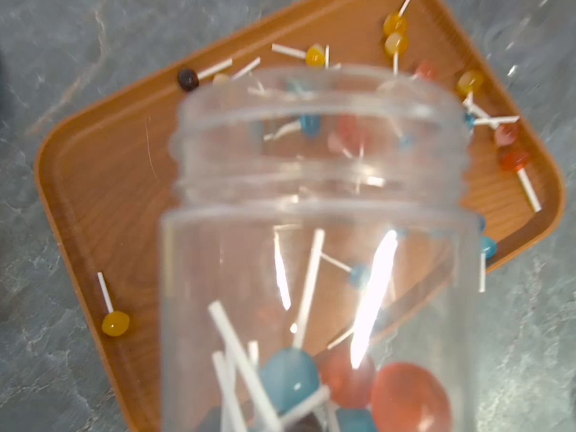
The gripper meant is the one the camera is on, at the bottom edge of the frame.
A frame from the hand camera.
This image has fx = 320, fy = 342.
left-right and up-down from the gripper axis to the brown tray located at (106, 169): 140 mm left; 30 mm up.
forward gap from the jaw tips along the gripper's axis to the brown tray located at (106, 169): 158 mm.
